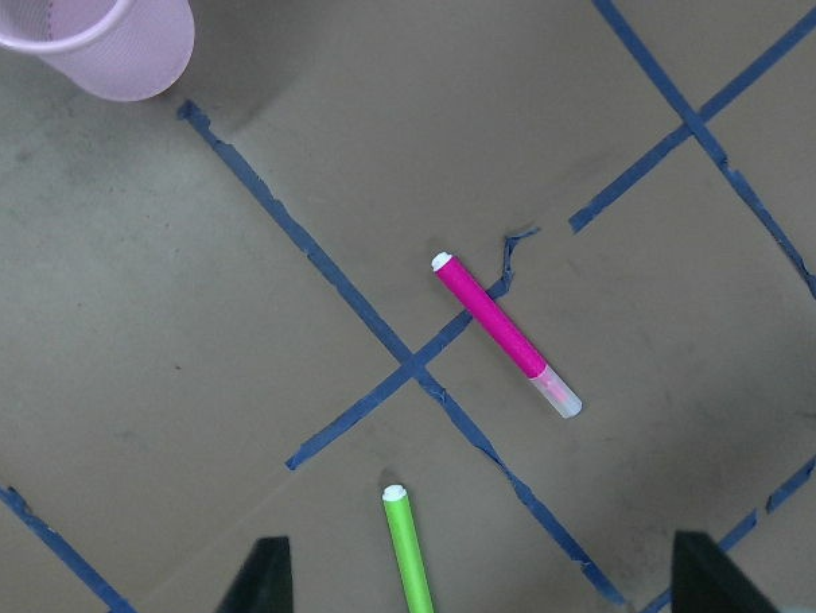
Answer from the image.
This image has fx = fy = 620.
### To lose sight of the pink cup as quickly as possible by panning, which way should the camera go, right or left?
right

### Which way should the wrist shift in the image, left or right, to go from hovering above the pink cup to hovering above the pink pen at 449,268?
right

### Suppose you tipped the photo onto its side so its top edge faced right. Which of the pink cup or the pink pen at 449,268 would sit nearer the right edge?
the pink cup

